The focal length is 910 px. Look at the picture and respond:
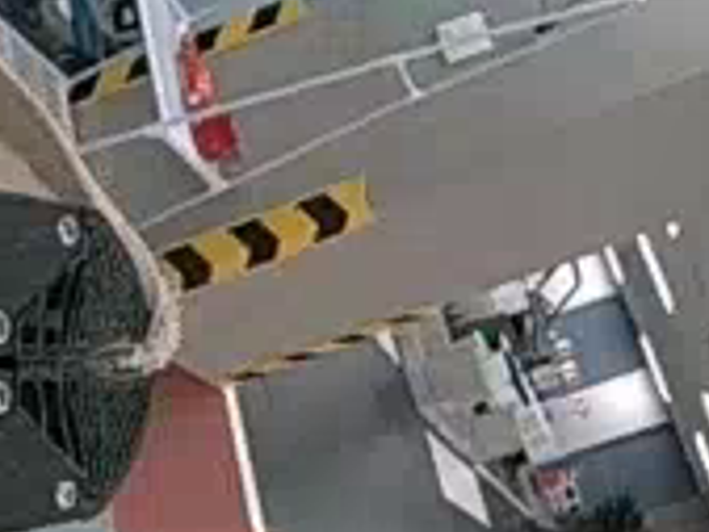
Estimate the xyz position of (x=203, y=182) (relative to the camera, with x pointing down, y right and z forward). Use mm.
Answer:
(-208, -377, 2422)

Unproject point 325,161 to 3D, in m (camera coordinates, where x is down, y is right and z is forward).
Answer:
(-0.262, -0.067, 2.382)

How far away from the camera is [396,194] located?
2.318 meters

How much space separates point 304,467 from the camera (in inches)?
150.88

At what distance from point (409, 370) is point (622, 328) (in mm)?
8878

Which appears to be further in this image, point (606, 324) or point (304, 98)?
point (606, 324)

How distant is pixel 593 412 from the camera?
1461.3 cm

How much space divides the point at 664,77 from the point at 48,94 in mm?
1608

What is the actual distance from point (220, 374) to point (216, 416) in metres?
0.197

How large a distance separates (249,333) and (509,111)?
3.452 feet

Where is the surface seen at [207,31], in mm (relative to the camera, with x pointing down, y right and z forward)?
(-649, -399, 2682)

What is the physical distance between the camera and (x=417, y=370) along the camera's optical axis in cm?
704.1

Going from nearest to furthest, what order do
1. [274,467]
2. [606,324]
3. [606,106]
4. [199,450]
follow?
[606,106] → [199,450] → [274,467] → [606,324]

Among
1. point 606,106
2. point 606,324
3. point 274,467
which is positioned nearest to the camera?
point 606,106

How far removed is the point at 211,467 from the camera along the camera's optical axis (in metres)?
2.953

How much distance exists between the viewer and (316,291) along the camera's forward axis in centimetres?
265.3

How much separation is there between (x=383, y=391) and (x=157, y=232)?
3.678 m

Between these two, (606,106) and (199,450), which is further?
(199,450)

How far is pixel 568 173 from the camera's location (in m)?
2.406

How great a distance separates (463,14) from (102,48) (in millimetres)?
1069

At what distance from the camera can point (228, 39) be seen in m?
2.643

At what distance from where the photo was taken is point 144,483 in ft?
8.173

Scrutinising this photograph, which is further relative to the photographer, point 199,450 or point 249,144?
point 199,450
